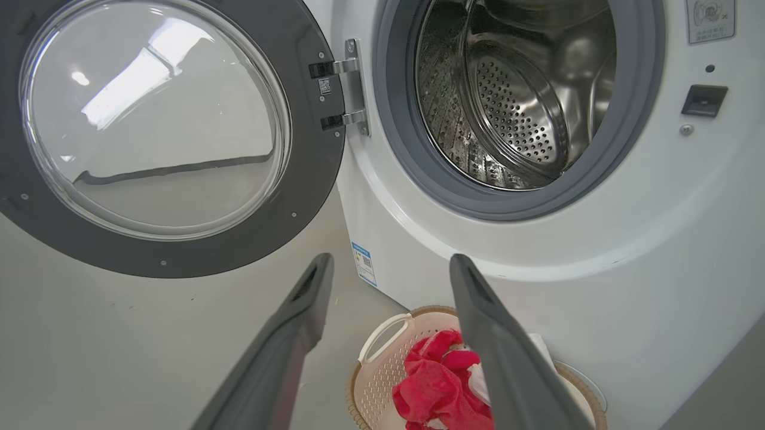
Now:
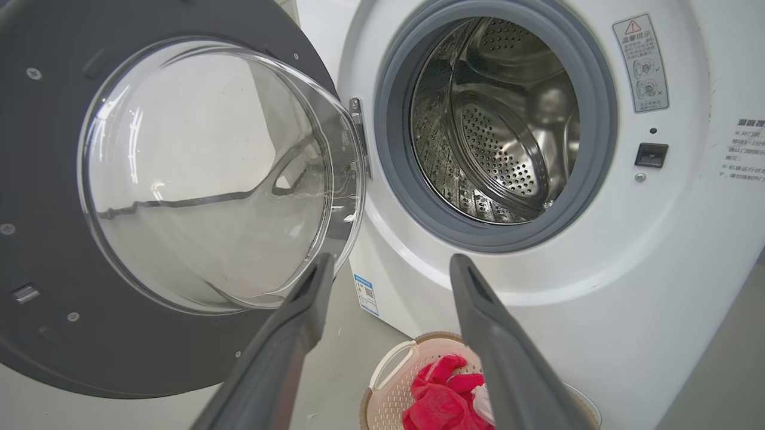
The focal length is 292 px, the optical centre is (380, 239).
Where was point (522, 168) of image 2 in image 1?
[540, 132]
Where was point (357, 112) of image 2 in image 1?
[354, 56]
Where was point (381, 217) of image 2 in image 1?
[377, 177]
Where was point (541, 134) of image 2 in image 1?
[565, 92]
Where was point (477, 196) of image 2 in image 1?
[488, 162]
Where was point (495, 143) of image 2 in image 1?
[511, 103]
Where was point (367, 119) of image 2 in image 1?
[365, 65]
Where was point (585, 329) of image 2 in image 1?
[598, 310]
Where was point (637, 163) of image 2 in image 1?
[684, 112]
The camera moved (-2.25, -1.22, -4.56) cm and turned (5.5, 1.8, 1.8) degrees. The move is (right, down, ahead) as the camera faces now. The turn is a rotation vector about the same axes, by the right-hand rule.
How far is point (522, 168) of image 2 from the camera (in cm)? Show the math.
Same point in image 1: (540, 132)
Lens distortion: small
With the camera's turn undone = (540, 132) rotated by (-5.5, -1.8, -1.8) degrees = (521, 160)
Shift in y = 160 - 168 = -8 px, too small to triangulate
Depth ≈ 74.0 cm
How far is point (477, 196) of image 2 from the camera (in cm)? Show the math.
Same point in image 1: (488, 162)
Lens distortion: small
With the camera's turn undone = (488, 162) rotated by (-5.5, -1.8, -1.8) degrees = (474, 189)
Shift in y = 189 - 196 = -7 px, too small to triangulate
Depth ≈ 81.1 cm
